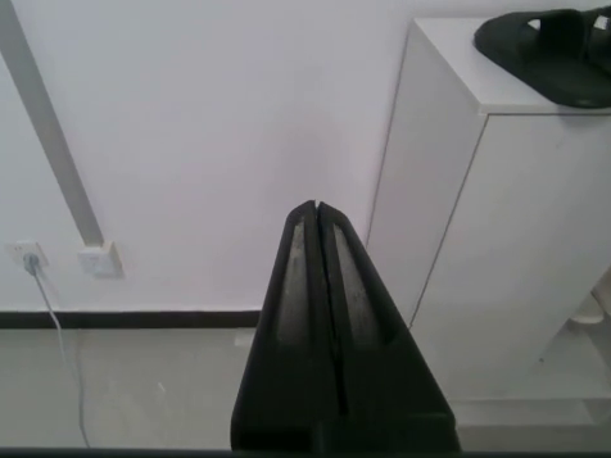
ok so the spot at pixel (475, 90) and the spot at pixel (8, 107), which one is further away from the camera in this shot spot at pixel (8, 107)
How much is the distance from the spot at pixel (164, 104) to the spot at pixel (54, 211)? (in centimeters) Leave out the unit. 31.2
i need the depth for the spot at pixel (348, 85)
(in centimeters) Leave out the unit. 62.3
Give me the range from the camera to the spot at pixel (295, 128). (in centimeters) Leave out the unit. 66.3
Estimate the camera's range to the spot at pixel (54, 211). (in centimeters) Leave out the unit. 73.1
